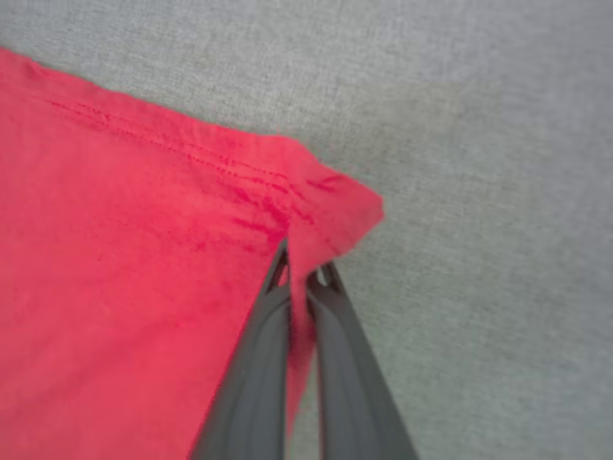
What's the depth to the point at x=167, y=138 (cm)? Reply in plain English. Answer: The depth is 15 centimeters.
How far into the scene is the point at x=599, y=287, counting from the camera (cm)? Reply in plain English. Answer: About 15 centimeters from the camera.
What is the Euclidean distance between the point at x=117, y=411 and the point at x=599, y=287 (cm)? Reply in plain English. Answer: Roughly 24 centimeters.
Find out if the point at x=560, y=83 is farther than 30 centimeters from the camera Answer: No
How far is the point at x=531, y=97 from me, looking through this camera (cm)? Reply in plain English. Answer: Maybe 15 centimeters.
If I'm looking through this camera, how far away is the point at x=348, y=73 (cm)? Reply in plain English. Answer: It's about 15 centimeters away.
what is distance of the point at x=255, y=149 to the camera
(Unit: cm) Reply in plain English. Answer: Around 14 centimeters.
